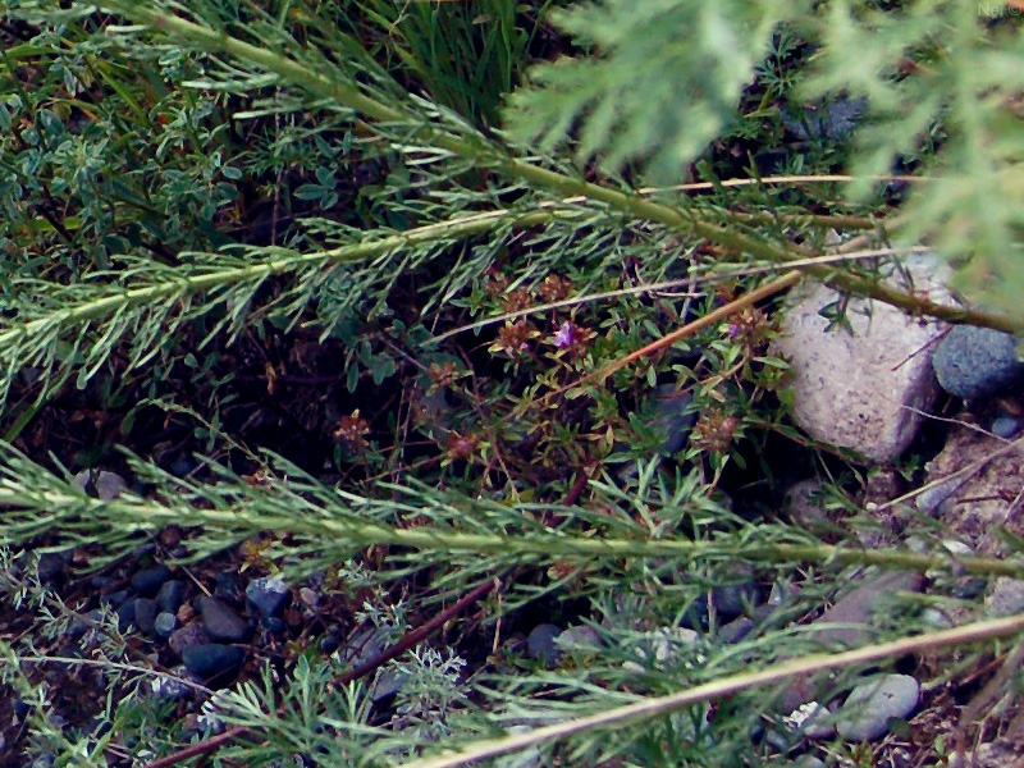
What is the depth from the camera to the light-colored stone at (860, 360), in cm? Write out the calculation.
Opposite edges: (889, 262), (889, 461)
Actual span parallel to the image plane ≈ 6.1 cm
Span in the image = 461 - 262 = 199 px
Focal length ≈ 3330 px
Depth = focal length · actual span / span in the image = 3330 · 6.1 / 199 = 102.1 cm
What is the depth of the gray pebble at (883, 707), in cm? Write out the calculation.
Opposite edges: (837, 732), (915, 679)
Actual span parallel to the image plane ≈ 2.7 cm
Span in the image = √((915 - 837)² + (732 - 679)²) = 94 px
Depth = focal length · actual span / span in the image = 3330 · 2.7 / 94 = 95.6 cm
